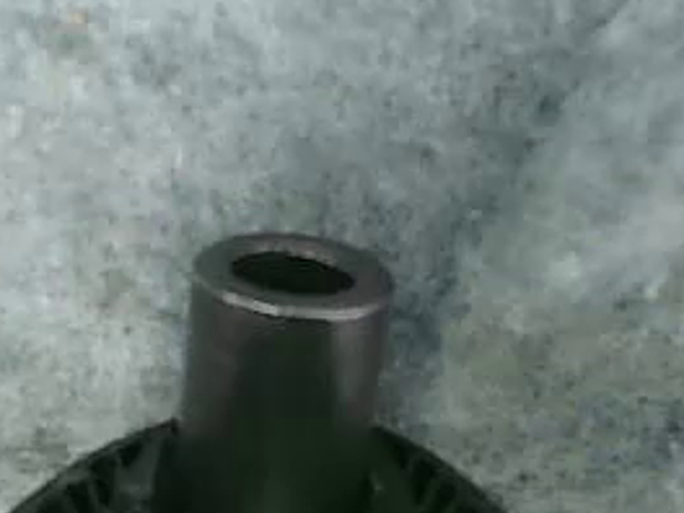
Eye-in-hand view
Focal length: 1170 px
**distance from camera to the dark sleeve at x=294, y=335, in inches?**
3.9 in

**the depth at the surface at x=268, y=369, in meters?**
0.100 m

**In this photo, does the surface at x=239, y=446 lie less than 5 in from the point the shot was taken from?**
yes

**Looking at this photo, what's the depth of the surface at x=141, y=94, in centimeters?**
11.8 cm

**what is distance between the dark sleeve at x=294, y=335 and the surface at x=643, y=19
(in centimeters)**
5.0 cm

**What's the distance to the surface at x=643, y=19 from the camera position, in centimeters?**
11.8 cm

